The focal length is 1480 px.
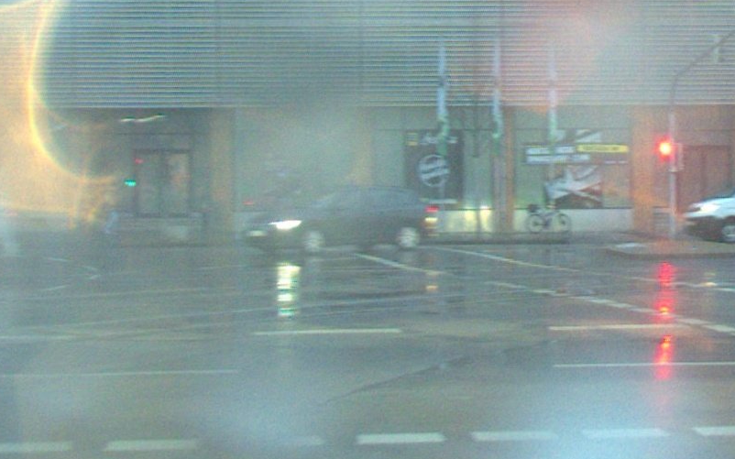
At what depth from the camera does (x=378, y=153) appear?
56941mm

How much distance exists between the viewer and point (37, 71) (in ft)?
188

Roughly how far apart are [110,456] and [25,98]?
50.5 metres

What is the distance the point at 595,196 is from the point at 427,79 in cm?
773

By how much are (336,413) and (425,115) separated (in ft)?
156

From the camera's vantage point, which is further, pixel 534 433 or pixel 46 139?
pixel 46 139

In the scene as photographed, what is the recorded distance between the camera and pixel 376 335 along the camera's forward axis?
14574 mm

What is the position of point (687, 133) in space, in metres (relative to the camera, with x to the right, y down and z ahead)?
(12.75, -3.65, 58.12)

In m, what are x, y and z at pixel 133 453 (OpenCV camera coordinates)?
(-1.29, 1.19, 8.48)

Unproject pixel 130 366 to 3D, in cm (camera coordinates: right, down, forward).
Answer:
(-190, 106, 1239)

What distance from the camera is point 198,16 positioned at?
56765 mm

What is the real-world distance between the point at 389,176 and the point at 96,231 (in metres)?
11.3

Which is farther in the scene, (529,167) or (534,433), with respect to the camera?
(529,167)

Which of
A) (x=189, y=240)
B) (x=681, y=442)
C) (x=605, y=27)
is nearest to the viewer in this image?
(x=681, y=442)

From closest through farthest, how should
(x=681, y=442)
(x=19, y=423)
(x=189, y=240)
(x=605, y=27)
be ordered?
(x=681, y=442) → (x=19, y=423) → (x=189, y=240) → (x=605, y=27)

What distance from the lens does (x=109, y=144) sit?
59679mm

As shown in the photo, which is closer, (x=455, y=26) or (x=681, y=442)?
(x=681, y=442)

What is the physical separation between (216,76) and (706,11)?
18.7 metres

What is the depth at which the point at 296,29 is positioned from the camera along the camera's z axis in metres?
56.5

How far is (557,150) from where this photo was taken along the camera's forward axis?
2125 inches

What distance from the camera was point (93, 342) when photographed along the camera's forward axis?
1444cm

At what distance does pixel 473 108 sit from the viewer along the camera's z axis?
186 feet

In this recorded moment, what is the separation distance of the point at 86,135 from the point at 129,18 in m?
4.54
